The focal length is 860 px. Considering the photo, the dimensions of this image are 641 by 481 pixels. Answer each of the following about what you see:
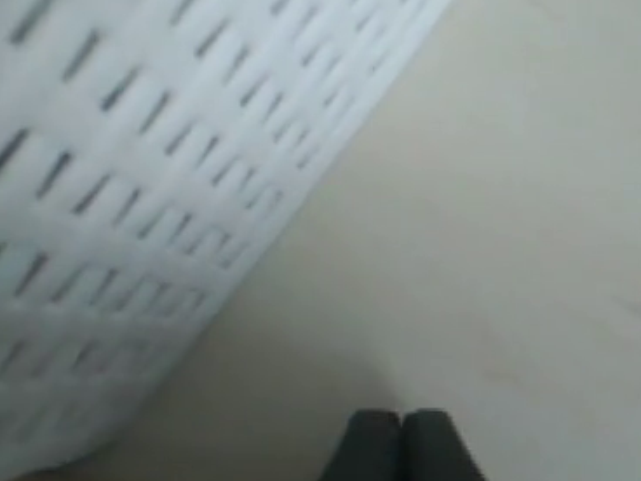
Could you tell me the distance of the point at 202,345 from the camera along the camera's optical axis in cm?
14.3

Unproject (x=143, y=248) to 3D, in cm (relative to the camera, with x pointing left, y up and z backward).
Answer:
(2.1, -0.1, -10.6)

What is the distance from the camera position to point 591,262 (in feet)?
0.439

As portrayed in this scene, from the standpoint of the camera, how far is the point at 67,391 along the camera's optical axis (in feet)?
0.370

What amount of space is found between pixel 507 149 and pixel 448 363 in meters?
0.037

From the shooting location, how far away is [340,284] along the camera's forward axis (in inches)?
5.54

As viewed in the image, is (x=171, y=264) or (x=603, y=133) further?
(x=603, y=133)

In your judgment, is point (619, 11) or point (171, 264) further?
point (619, 11)

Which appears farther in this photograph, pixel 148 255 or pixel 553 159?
pixel 553 159

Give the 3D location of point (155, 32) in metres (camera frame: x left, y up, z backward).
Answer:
(0.015, 0.019, -0.082)

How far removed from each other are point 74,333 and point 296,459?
4.6 centimetres

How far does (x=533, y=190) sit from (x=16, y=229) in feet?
0.276

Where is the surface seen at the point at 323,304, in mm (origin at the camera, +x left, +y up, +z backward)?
(0, -10, -141)

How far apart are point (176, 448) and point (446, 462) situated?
0.057 metres

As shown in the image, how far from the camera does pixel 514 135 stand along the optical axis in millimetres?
141

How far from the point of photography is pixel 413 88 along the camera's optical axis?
0.146 m

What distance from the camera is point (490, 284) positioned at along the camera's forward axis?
0.136m

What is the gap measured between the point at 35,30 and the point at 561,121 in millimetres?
94

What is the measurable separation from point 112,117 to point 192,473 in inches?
2.89

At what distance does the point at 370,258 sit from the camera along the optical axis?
14.1 centimetres

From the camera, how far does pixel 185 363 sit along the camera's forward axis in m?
0.143
